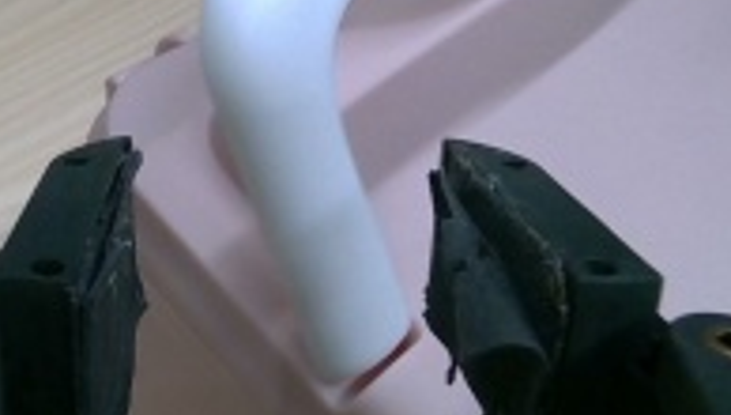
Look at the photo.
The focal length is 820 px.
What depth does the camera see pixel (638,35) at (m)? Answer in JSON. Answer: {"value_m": 0.227}
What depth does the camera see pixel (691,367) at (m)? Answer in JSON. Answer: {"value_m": 0.073}
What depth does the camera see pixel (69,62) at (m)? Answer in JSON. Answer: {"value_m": 0.352}
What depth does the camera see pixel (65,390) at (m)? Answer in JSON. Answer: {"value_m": 0.073}
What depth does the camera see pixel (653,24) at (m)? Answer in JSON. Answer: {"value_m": 0.232}
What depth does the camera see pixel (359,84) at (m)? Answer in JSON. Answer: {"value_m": 0.185}
